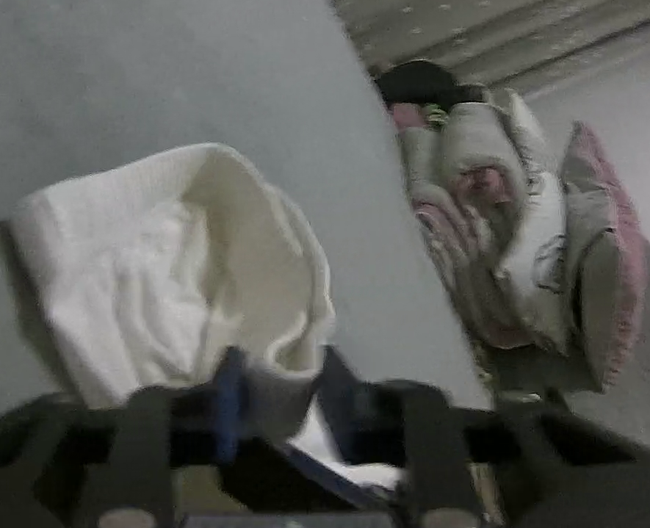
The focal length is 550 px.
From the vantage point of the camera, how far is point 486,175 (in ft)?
3.752

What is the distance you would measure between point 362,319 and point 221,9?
22.9 cm

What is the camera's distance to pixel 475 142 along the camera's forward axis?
4.136 ft

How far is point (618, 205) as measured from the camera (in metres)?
1.116

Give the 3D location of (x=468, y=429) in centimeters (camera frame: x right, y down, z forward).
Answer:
(2.5, 2.9, 9.1)

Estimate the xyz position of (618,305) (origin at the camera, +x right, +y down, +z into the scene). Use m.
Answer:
(0.618, 0.094, 1.029)

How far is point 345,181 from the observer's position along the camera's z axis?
0.505 metres

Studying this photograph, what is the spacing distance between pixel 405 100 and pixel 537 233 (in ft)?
3.405

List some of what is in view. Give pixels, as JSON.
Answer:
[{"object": "white garment", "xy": [181, 272]}]

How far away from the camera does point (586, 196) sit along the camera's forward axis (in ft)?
4.027

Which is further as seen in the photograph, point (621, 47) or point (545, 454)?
point (621, 47)

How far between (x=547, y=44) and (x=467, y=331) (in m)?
1.845

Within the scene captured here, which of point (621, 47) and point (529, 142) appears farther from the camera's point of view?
point (621, 47)

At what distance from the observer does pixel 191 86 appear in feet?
0.769

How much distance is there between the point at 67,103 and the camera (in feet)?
0.458

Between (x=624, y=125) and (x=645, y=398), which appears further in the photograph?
(x=624, y=125)

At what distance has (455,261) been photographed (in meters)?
1.176

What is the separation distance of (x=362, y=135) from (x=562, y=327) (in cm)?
72.3
